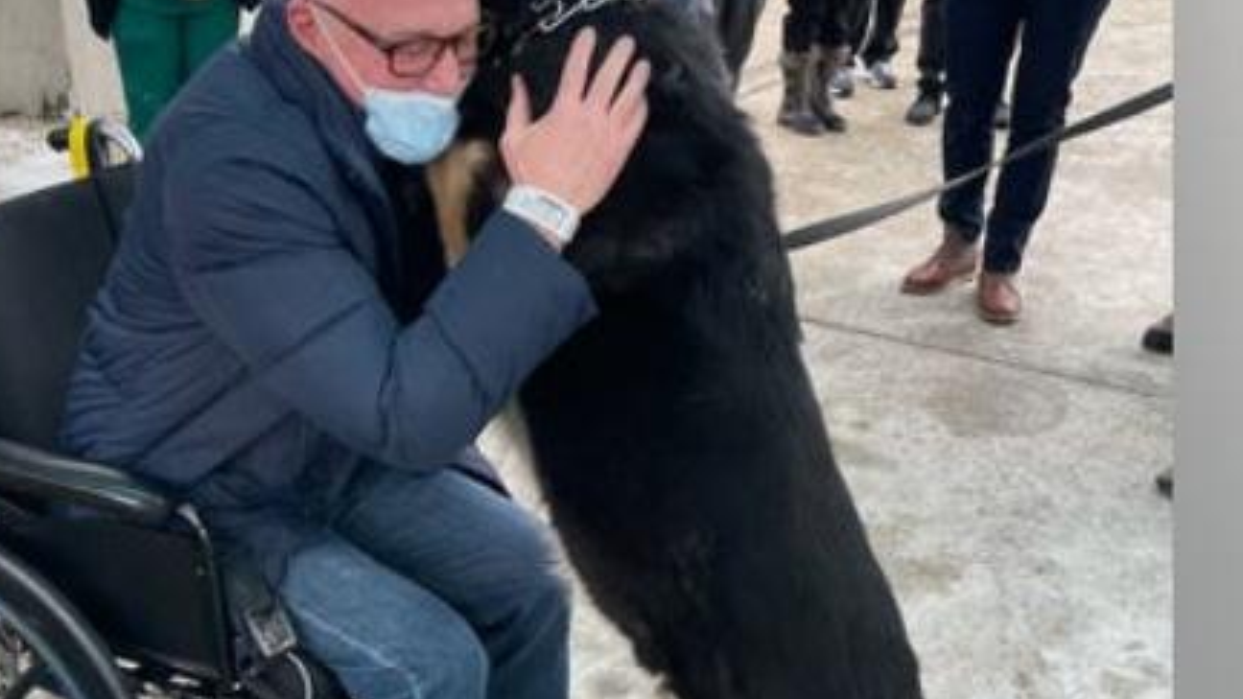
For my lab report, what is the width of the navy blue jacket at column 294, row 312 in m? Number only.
0.48

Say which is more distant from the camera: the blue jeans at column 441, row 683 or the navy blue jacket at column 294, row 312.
blue jeans

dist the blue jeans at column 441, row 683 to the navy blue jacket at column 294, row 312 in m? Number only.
0.50

